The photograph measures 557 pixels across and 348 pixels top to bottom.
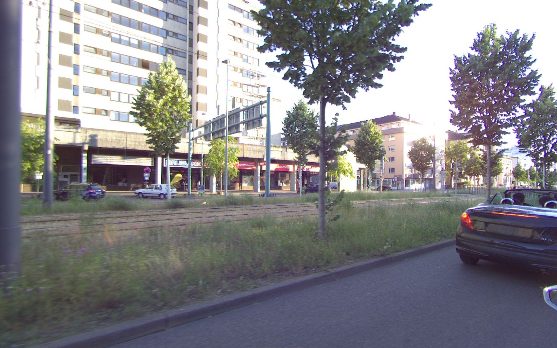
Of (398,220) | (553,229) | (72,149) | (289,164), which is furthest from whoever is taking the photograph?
(289,164)

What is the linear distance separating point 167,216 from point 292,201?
30.5ft

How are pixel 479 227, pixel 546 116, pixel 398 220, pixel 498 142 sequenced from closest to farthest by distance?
pixel 479 227 → pixel 398 220 → pixel 498 142 → pixel 546 116

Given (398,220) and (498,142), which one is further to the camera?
(498,142)

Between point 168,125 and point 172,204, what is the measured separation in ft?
13.8

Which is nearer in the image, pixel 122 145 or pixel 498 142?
pixel 498 142

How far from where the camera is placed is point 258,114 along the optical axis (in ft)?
65.6

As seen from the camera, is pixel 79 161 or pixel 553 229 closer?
pixel 553 229

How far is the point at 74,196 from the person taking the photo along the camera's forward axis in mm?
12276

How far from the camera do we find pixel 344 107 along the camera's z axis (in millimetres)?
6165

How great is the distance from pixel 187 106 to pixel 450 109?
13.1 m

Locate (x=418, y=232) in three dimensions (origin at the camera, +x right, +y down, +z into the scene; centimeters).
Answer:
(343, 134, 709)

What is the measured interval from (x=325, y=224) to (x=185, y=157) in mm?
33181

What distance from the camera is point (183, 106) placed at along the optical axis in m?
15.4

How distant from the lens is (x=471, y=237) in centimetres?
463

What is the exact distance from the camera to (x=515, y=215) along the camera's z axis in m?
4.21

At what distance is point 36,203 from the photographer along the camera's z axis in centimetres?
1085

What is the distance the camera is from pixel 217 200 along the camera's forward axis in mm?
15599

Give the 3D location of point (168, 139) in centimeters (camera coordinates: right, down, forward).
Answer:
(-598, -188, 1523)

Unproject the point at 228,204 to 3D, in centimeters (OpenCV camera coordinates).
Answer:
(-279, 146, 1522)

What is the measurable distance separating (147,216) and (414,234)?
8.37m

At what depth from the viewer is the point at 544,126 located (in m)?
18.7

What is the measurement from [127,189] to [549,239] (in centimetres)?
3718
